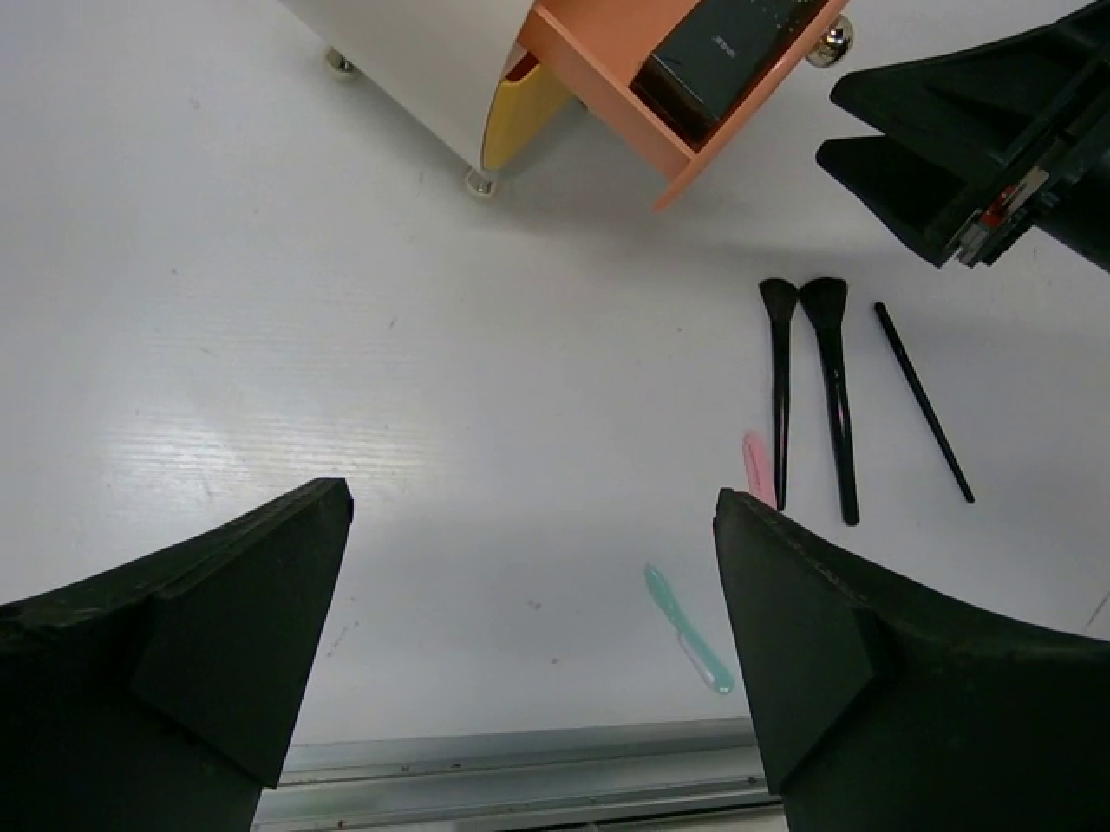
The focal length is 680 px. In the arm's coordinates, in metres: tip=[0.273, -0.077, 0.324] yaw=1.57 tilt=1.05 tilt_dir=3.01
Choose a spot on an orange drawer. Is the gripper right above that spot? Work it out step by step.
Orange drawer: at (595, 68)
Spot straight below the gripper: (437, 518)
Offset right in the image ≈ 0.044 m
Offset up in the image ≈ 0.182 m
Image right, in the arm's axes = (cos(yaw), sin(yaw)) = (cos(1.57), sin(1.57)) = (0.001, 1.000)
Image up, in the arm's axes = (-sin(yaw), cos(yaw)) = (-1.000, 0.001)
Move = offset right × image right + offset up × image up = 0.044 × (0.001, 1.000) + 0.182 × (-1.000, 0.001) = (-0.182, 0.044) m
New position = tip + move = (0.273, -0.077) + (-0.182, 0.044) = (0.091, -0.033) m
Distance to move = √((-0.182)² + 0.044²) = 0.187 m
Lined up (within 0.02 m)? 0.187 ≥ 0.02, so no
